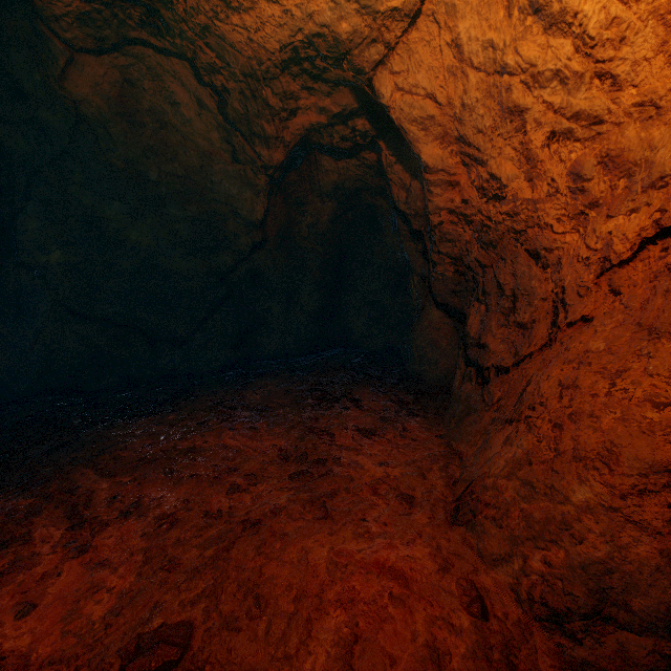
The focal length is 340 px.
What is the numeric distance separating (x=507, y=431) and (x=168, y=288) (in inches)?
222

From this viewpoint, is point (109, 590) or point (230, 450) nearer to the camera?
point (109, 590)

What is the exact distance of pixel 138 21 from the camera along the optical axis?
3.95 meters

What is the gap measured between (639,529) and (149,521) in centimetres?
250

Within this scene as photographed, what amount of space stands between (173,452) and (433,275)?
3.69 m

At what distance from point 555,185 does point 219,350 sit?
5086mm

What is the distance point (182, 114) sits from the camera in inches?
190

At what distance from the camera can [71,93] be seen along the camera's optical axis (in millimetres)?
4281

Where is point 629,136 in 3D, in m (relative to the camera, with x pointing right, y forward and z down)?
(1.84, 2.10, -1.24)

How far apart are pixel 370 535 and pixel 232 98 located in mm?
5336

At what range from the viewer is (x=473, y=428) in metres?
2.92

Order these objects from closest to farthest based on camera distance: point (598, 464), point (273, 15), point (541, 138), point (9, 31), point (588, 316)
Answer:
1. point (598, 464)
2. point (588, 316)
3. point (541, 138)
4. point (273, 15)
5. point (9, 31)

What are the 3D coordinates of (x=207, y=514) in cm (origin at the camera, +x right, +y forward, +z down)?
(-82, 214, 114)

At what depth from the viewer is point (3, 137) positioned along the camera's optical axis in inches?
194

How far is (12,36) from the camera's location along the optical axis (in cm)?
408

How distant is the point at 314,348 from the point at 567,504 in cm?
496

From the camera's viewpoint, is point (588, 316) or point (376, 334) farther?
point (376, 334)

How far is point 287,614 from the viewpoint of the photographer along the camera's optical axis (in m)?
1.43

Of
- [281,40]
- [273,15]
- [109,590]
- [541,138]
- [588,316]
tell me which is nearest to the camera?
[109,590]

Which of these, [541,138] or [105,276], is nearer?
[541,138]

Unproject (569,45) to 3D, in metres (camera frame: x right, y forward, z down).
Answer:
(1.56, 2.23, -1.93)

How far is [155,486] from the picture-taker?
95.7 inches

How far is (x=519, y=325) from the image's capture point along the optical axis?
3.03 m
